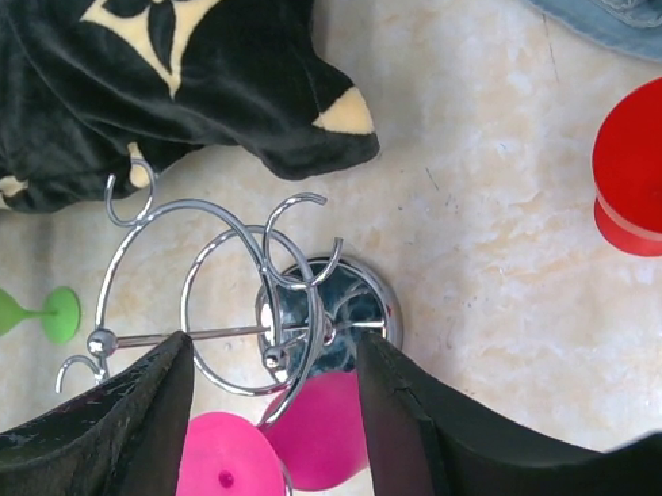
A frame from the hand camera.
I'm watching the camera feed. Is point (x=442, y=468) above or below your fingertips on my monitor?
below
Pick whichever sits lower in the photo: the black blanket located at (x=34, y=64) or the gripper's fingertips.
the gripper's fingertips
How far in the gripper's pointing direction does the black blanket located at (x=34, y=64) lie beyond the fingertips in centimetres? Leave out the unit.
35.3
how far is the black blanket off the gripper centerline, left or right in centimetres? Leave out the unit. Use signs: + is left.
21.9
